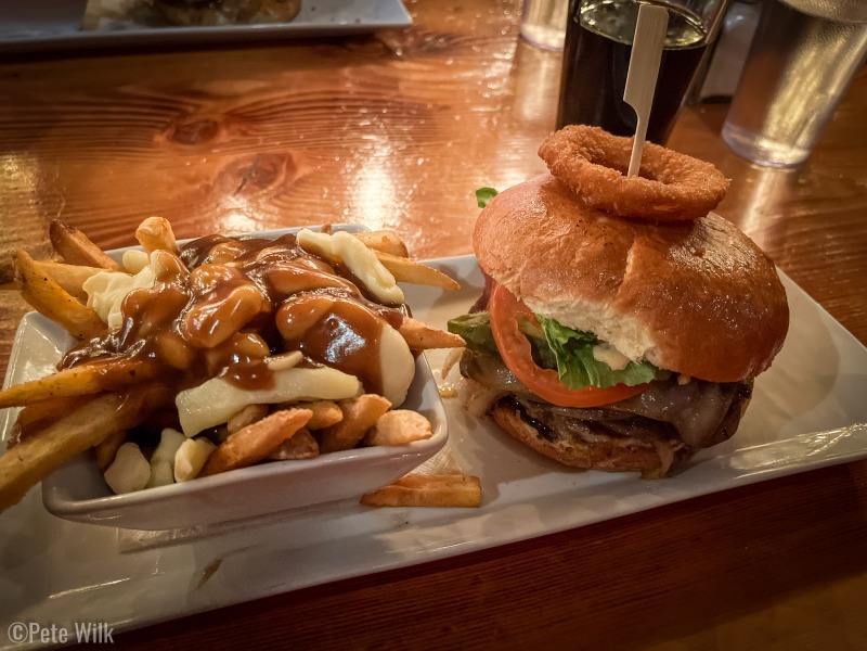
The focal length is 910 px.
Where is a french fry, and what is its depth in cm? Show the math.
Location: (428, 492)
Opposite edges: (361, 497), (480, 489)
Size in pixels = sqrt((480 - 361)**2 + (497 - 489)**2) = 119 px
Actual size ~ 4.0 cm
Distance = focal length * actual size / size in pixels = 910 * 4.0 / 119 = 30.6 cm
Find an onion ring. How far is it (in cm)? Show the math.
Location: (641, 192)
Opposite edges: (539, 149), (721, 199)
Size in pixels = sqrt((721 - 539)**2 + (199 - 149)**2) = 189 px
Actual size ~ 6.7 cm
Distance = focal length * actual size / size in pixels = 910 * 6.7 / 189 = 32.3 cm
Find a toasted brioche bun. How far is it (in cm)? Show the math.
Location: (637, 281)
Opposite edges: (477, 222), (785, 333)
Size in pixels = sqrt((785 - 477)**2 + (333 - 222)**2) = 327 px
Actual size ~ 11.3 cm
Distance = focal length * actual size / size in pixels = 910 * 11.3 / 327 = 31.4 cm
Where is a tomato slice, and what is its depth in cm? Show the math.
Location: (533, 371)
Opposite edges: (488, 310), (597, 406)
Size in pixels = sqrt((597 - 488)**2 + (406 - 310)**2) = 145 px
Actual size ~ 5.4 cm
Distance = focal length * actual size / size in pixels = 910 * 5.4 / 145 = 33.9 cm
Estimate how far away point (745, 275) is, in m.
0.320
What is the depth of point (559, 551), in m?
0.312
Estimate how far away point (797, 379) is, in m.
0.378
